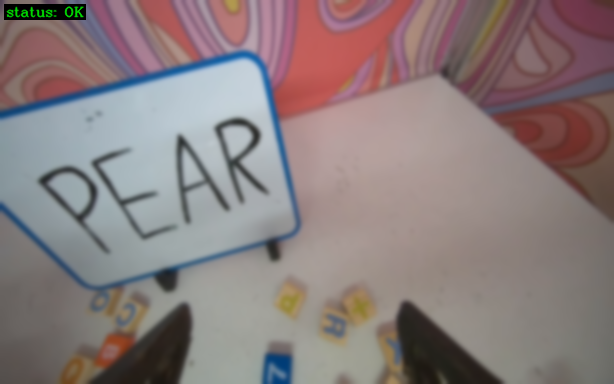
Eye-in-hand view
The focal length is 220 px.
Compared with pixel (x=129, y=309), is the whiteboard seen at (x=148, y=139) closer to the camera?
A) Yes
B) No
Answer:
A
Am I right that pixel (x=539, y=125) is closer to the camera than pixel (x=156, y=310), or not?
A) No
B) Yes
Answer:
A
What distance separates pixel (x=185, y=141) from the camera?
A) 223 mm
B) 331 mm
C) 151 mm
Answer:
A
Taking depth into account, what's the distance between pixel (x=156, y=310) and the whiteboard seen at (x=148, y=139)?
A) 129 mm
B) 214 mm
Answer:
B
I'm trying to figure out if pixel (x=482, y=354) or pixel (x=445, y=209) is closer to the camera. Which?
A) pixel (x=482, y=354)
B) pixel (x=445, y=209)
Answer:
A
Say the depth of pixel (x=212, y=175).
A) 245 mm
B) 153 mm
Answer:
A
